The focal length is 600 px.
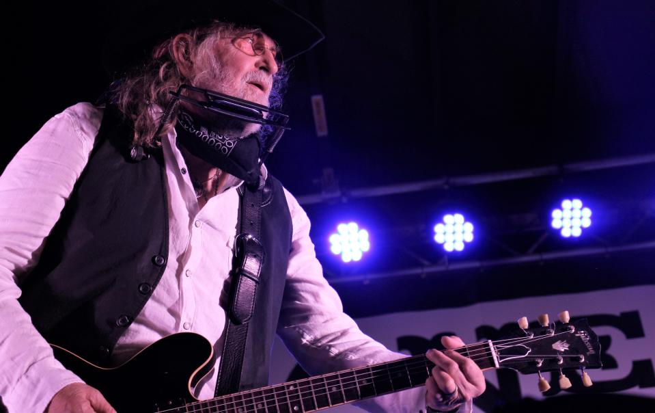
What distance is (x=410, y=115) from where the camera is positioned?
16.2 ft

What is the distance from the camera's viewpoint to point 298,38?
3.00m

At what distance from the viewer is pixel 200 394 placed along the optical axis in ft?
6.91

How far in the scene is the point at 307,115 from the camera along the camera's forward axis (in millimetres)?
4914

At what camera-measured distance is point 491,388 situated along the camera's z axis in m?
4.81

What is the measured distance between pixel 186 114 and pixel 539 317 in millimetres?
1595

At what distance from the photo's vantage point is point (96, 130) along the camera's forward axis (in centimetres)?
221

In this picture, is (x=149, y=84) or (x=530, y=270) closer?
(x=149, y=84)

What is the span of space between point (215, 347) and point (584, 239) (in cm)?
381

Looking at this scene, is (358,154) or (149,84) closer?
(149,84)

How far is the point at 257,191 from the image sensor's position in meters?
2.60

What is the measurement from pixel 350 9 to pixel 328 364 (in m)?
2.80

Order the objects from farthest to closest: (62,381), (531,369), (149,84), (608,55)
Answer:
(608,55) > (149,84) > (531,369) > (62,381)

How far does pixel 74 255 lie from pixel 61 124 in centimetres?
46

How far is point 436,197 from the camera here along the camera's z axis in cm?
498

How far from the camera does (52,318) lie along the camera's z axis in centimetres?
192

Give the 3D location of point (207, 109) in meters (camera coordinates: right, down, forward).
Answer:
(-0.49, -0.40, 2.48)

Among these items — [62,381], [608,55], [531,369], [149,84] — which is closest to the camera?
[62,381]

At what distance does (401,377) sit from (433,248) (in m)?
3.02

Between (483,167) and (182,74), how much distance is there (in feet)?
10.5

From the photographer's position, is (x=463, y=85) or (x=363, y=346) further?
(x=463, y=85)

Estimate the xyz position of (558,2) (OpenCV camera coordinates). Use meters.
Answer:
(1.67, -1.48, 4.36)

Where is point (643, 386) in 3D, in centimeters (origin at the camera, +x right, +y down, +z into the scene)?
(248, 141, 471)
